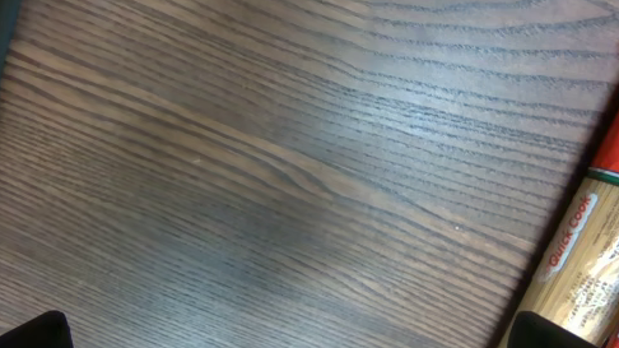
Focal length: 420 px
<question>Give me the depth of the point at (x=367, y=335). (in millimetres)</question>
<answer>239 mm.</answer>
<question>570 mm — is the point at (x=177, y=296) closer than that to the camera?</question>
<answer>Yes.</answer>
<question>Checking: how far is the point at (x=494, y=40) from my camera right now? (in millimetres)</question>
<answer>214 mm.</answer>
